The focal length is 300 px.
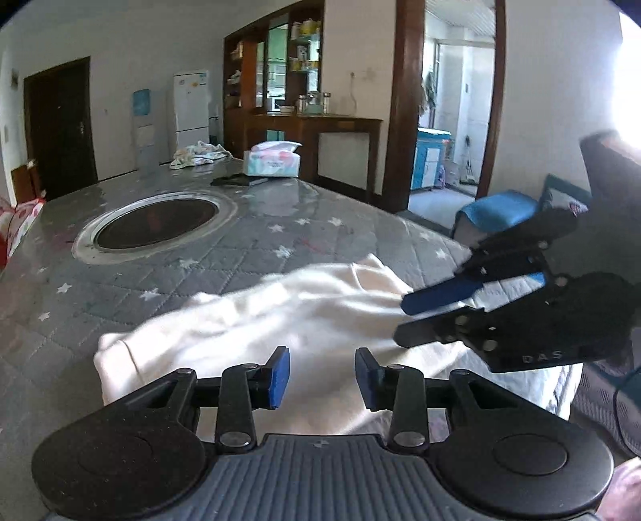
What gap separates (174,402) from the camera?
72mm

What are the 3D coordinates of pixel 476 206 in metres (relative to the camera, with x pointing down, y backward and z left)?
(-0.292, -1.017, -0.596)

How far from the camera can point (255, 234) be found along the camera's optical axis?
412 millimetres

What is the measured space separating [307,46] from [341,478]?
356.3 cm

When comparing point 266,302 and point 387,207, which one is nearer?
point 266,302

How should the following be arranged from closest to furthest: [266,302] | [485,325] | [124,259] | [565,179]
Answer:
[485,325] < [266,302] < [124,259] < [565,179]

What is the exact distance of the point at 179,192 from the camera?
0.604m

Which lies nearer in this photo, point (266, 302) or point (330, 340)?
point (330, 340)

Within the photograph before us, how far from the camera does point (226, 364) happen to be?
191 mm

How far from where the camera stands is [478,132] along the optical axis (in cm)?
327.0

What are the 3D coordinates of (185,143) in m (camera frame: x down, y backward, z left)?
(-1.863, -3.399, 1.852)

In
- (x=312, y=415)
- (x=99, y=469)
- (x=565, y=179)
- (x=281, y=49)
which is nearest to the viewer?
(x=99, y=469)

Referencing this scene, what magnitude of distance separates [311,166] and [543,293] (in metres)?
2.938

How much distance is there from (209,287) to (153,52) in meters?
4.531

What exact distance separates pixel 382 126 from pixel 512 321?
2319 mm

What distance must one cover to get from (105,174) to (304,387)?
4.569 m

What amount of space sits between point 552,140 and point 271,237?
171.4cm

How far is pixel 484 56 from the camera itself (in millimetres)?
2612

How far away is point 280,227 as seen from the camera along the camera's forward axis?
0.433m

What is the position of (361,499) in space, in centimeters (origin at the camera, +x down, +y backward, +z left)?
(3.9, -4.3, -0.7)

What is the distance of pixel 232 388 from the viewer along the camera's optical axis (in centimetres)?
8.5

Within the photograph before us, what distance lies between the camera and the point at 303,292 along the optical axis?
0.262 m

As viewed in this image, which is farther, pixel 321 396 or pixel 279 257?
pixel 279 257
